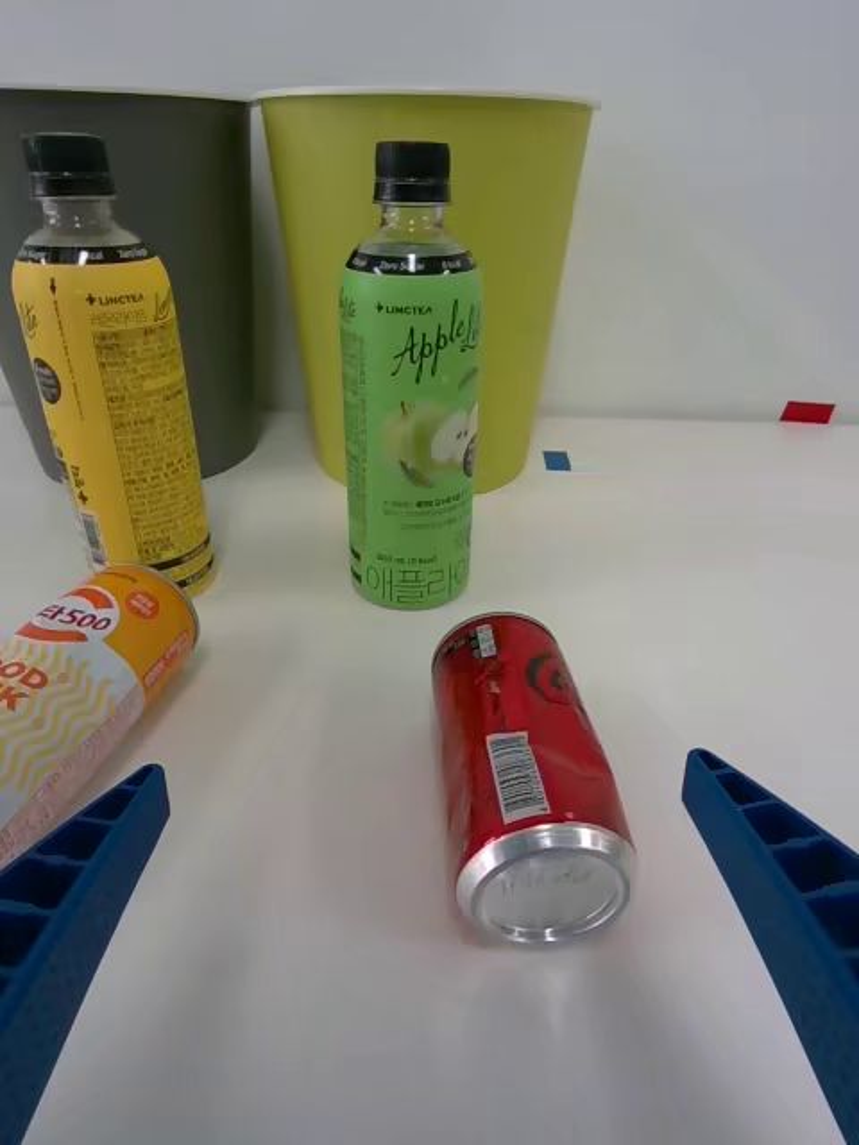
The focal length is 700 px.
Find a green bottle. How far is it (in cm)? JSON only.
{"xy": [414, 408], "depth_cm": 30.3}
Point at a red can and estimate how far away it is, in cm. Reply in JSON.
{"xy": [527, 773], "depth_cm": 19.3}
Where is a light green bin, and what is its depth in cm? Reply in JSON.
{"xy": [519, 251], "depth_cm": 40.0}
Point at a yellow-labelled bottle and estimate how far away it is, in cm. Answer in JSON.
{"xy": [111, 390], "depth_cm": 29.5}
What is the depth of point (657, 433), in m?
0.589
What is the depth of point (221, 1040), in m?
0.187
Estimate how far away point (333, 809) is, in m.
0.252
